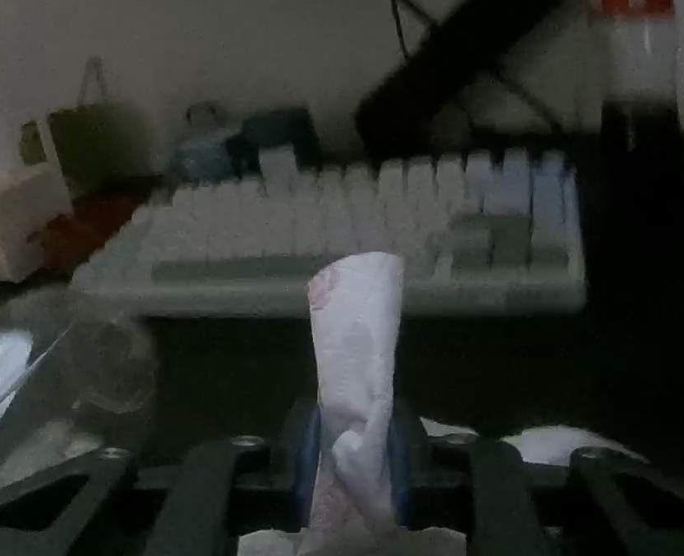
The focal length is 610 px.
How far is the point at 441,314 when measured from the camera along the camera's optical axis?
306 mm

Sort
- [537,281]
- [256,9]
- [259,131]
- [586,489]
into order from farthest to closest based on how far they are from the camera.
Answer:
[256,9] > [259,131] > [537,281] > [586,489]

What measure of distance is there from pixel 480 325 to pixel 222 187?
9.69 inches

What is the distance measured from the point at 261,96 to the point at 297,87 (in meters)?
0.04

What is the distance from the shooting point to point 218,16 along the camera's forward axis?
0.60 meters

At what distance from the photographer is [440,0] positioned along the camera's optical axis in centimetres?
52.1

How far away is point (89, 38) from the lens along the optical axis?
65.7 centimetres

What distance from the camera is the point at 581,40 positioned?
494 millimetres

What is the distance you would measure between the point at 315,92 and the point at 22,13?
0.42m

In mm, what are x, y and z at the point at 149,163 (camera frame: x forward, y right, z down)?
(715, -232, -137)

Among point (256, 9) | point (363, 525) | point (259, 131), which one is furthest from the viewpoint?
point (256, 9)

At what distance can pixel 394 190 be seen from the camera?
0.39m

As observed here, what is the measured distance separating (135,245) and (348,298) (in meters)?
0.32

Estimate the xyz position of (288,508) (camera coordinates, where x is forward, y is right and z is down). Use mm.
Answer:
(84, -8, 33)

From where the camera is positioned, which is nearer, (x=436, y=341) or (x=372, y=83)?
(x=436, y=341)

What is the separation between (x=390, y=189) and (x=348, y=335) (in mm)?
278

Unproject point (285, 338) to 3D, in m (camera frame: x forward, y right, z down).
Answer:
(0.319, -0.029, 0.031)

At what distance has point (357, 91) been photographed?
0.59 m

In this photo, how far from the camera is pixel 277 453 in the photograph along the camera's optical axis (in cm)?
9.3

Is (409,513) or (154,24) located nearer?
(409,513)

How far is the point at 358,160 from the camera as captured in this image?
571mm

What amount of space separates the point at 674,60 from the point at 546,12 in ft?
0.50

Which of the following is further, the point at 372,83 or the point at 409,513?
the point at 372,83
